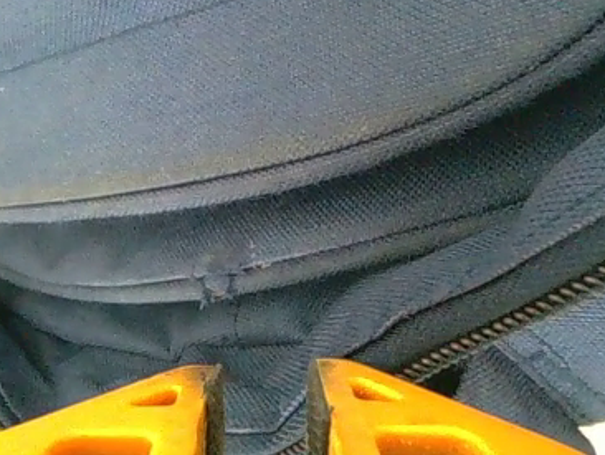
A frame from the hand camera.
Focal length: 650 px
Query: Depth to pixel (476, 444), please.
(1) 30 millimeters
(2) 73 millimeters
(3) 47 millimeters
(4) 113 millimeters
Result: 2
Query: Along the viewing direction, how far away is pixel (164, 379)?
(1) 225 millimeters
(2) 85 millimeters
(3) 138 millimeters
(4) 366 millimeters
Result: 2
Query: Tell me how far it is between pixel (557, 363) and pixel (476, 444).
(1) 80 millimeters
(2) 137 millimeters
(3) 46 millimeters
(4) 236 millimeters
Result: 3
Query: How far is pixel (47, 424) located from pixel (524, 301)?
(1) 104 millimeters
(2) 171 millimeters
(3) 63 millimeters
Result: 3
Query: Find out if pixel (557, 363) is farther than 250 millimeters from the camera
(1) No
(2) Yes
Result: 1
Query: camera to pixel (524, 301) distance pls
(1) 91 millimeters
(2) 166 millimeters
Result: 1
